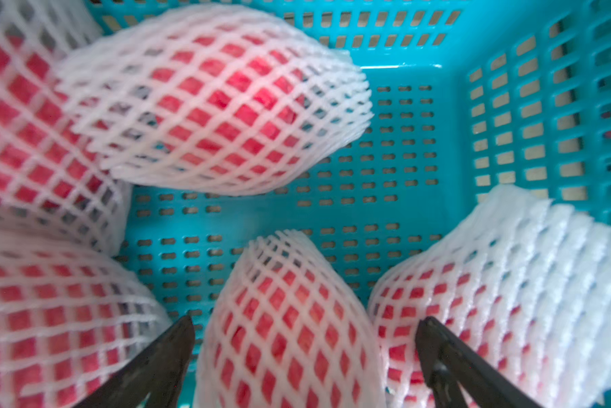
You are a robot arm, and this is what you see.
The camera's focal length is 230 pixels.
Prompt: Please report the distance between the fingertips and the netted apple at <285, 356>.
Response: approx. 2 cm

